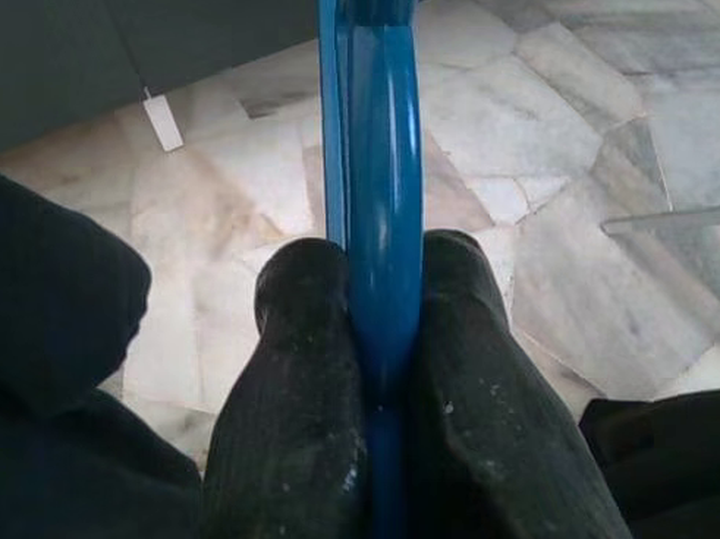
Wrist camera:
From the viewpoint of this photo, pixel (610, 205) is 968 mm away.
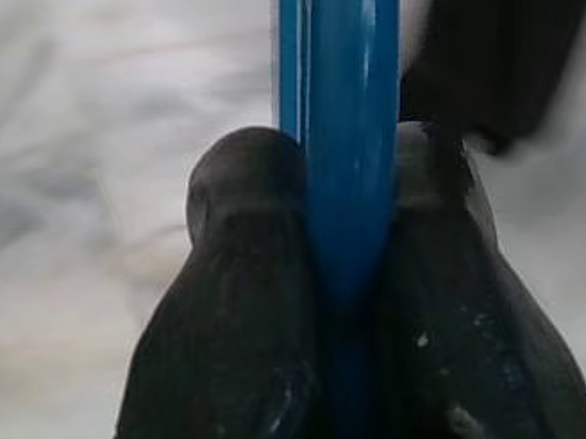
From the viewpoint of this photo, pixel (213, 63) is 816 mm away.
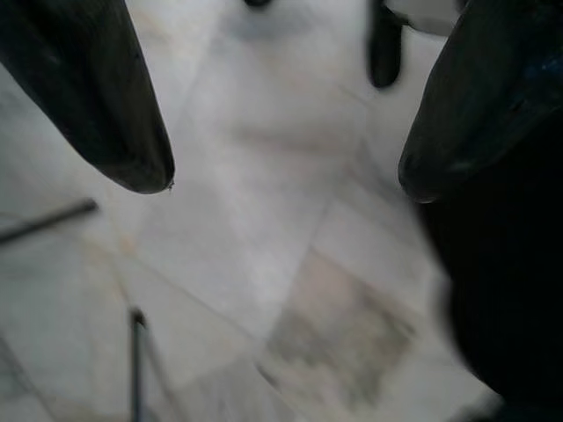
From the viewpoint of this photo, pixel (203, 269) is 625 mm away.
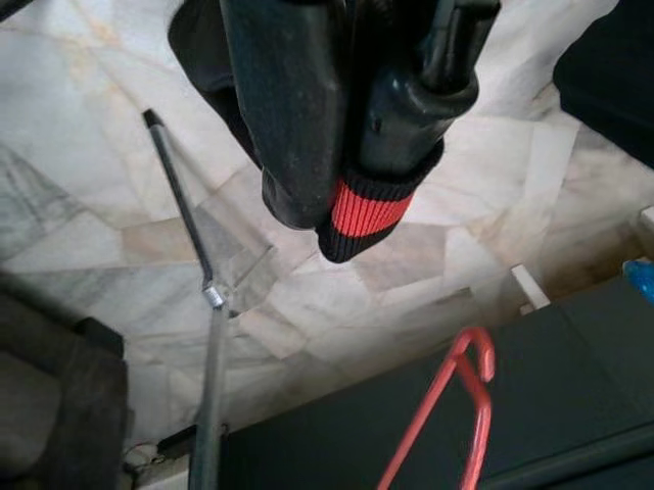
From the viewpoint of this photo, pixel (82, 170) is 955 mm away.
